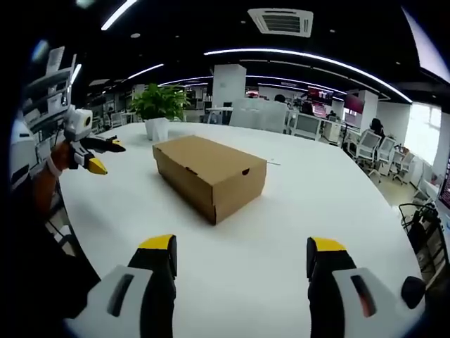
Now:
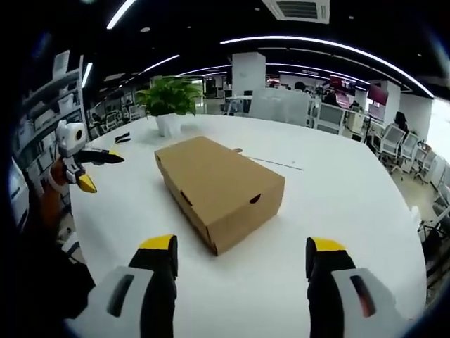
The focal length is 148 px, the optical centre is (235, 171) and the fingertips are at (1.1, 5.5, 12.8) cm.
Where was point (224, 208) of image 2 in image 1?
[223, 175]
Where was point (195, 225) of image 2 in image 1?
[193, 200]
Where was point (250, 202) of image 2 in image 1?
[242, 174]
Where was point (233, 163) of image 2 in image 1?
[224, 151]
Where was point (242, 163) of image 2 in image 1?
[230, 151]
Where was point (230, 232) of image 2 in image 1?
[227, 200]
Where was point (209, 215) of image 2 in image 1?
[213, 179]
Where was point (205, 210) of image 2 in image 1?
[209, 176]
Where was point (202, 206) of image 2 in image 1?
[206, 174]
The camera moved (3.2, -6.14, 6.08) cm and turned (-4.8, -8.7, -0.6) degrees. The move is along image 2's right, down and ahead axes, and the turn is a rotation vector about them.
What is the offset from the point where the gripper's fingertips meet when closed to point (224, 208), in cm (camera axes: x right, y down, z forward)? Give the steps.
Same point in image 1: (223, 175)
Lens distortion: small
With the camera's turn undone = (223, 175) rotated by (4.8, 8.7, 0.6) degrees = (246, 163)
Parallax in y = 163 - 208 = -45 px
Pixels from centre = 163 - 171 = -8 px
Depth = (focal length · move down - pixels from centre · move ahead) / parallax = (148 · (-6.14) - (-8) · 6.08) / (-45) = (-908.72 - (-48.64)) / (-45) = -860.08 / (-45) = 19.1 cm
Right of the camera = (x - centre x) · depth / focal length = (224 - 235) · 19.1 / 148 = -1.4 cm
Down from the camera = (y - centre y) · depth / focal length = (208 - 171) · 19.1 / 148 = 4.8 cm
From the fingertips = (right, down, depth) - fingertips = (-1.4, 4.8, 19.1) - (1.1, 5.5, 12.8) = (-2.5, -0.7, 6.3) cm
Would the fingertips close on that exact spot? no
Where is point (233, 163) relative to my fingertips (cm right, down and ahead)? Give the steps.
Same point in image 1: (224, 151)
Lens distortion: small
With the camera's turn undone = (224, 151) rotated by (4.8, 8.7, 0.6) degrees = (247, 138)
Parallax in y = 138 - 163 = -25 px
Pixels from centre = 138 - 171 = -33 px
Depth = (focal length · move down - pixels from centre · move ahead) / parallax = (148 · (-6.14) - (-33) · 6.08) / (-25) = (-908.72 - (-200.64)) / (-25) = -708.08 / (-25) = 28.3 cm
Right of the camera ≈ -0.3 cm
Down from the camera ≈ -1.7 cm
From the fingertips = (right, down, depth) - fingertips = (-0.3, -1.7, 28.3) - (1.1, 5.5, 12.8) = (-1.4, -7.2, 15.5) cm
Would the fingertips close on that exact spot? no
